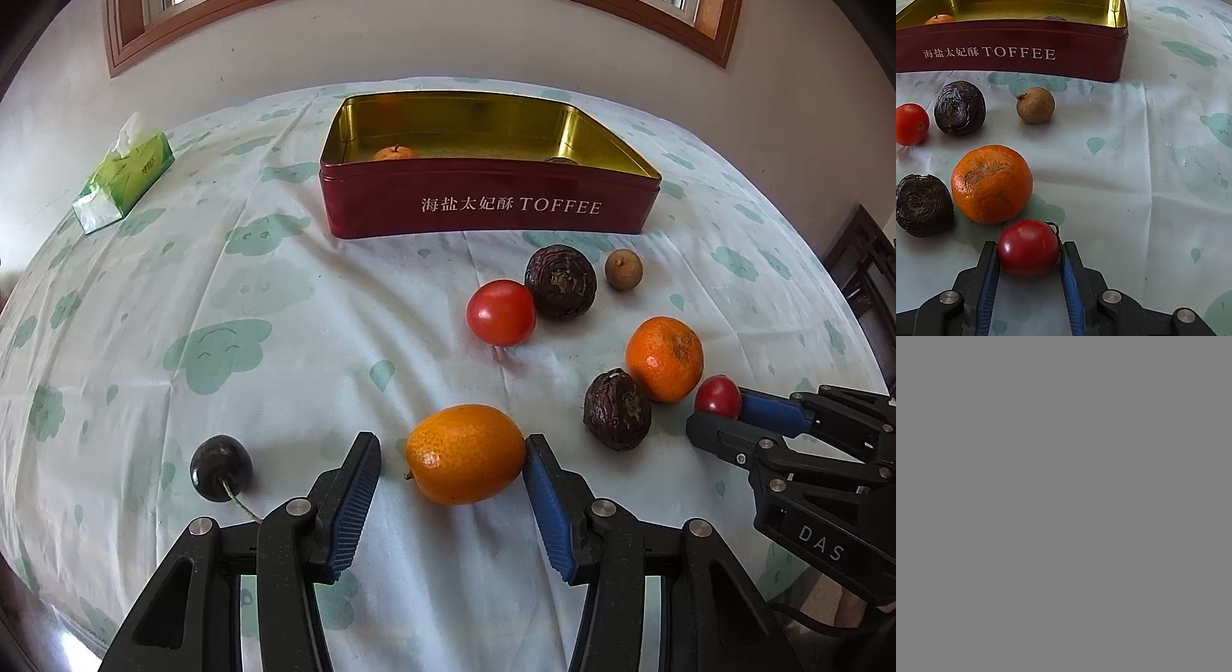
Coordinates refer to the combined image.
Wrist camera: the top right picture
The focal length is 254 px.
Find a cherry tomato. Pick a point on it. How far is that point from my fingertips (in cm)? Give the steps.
Where the fingertips would meet: pixel (1031, 254), depth ≈ 12.9 cm
Cherry tomato: pixel (1028, 247), depth ≈ 10.7 cm
Ahead = object depth - fingertip depth = 10.7 - 12.9 = -2.2 cm
Right of the fingertips ≈ -0.1 cm
Down from the fingertips ≈ -1.0 cm
Straight-line distance = √(ahead² + right² + down²) = √((-2.2)² + (-0.1)² + (-1.0)²) = 2.4 cm
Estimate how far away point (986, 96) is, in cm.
19.1
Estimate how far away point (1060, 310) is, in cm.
11.4
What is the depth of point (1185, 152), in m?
0.153
